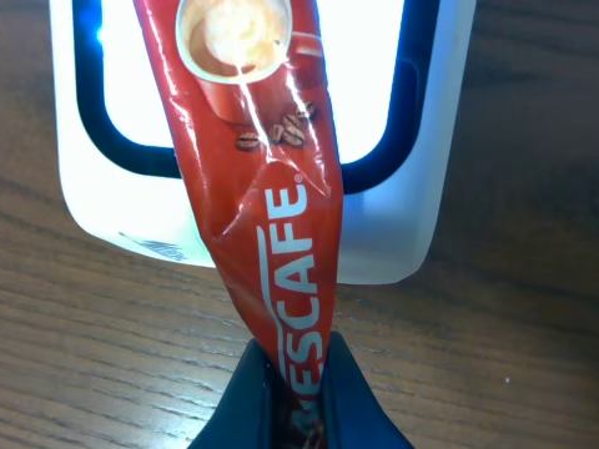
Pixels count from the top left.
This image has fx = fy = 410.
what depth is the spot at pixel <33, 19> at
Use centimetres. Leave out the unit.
15.7
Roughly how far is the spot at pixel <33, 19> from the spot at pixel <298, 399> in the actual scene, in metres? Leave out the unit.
0.176
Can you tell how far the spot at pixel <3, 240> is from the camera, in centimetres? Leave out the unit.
15.2
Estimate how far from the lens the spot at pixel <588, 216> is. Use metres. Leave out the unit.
0.143
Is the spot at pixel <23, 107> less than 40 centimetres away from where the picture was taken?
yes
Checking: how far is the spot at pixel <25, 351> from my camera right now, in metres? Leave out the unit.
0.149
